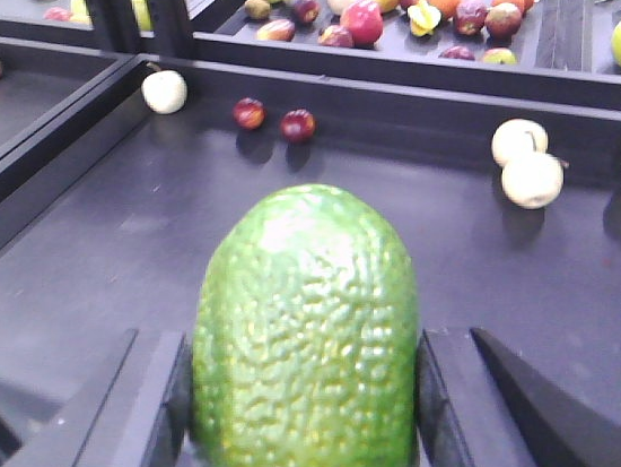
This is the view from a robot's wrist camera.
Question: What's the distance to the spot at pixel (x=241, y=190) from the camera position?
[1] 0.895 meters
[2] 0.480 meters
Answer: [1]

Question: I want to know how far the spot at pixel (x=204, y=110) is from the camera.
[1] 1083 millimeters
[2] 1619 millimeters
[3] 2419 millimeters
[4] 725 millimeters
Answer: [1]

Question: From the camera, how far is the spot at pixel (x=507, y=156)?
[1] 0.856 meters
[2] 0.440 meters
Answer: [1]

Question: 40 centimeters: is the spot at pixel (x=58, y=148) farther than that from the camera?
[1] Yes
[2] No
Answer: [1]

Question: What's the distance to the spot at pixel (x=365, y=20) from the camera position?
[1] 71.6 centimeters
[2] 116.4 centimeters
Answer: [2]

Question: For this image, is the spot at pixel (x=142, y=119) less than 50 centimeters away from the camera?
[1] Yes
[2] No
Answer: [2]

